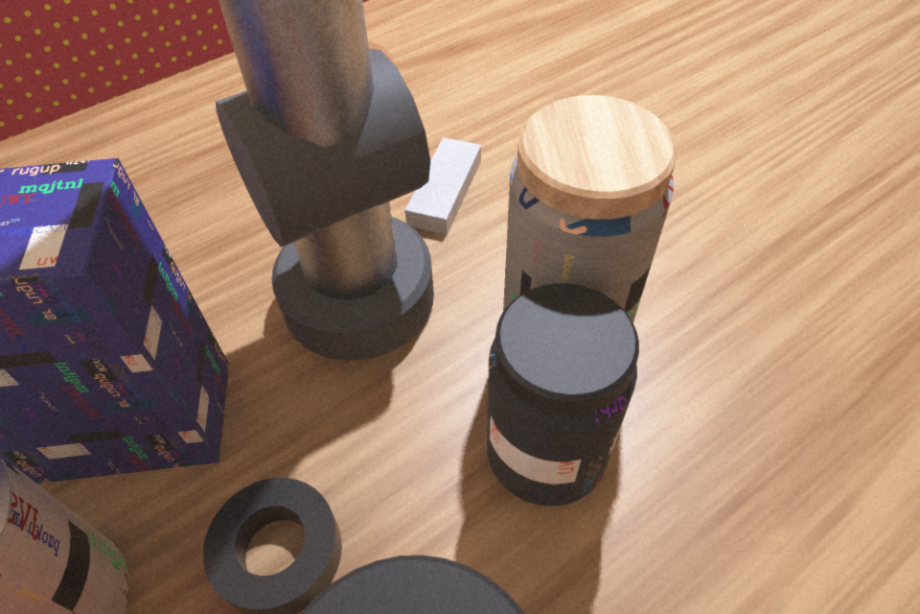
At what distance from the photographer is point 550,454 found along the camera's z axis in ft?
0.94

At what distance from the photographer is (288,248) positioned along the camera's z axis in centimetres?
40.0

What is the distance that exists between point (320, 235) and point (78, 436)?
5.77 inches

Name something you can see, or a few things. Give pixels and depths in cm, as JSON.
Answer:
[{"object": "jar", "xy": [558, 390], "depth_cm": 25.6}, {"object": "block", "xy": [444, 186], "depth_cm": 45.8}]

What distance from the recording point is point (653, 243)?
0.964ft

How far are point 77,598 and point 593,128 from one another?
11.15 inches

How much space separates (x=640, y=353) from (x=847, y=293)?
13.9cm

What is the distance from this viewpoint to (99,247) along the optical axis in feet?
0.81

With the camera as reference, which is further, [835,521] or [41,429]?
[835,521]

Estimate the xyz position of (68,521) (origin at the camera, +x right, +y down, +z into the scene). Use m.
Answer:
(-0.159, 0.087, 0.276)

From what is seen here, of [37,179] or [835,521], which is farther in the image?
[835,521]

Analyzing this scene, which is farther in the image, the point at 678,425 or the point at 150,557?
the point at 678,425

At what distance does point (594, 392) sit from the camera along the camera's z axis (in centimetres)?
25.6

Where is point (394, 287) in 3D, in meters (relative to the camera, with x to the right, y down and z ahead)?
(-0.037, -0.011, 0.381)

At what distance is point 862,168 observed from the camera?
0.48m

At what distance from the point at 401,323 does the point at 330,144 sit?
0.12 meters

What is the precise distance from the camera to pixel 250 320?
0.41 meters

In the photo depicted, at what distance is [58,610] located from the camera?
0.26 meters
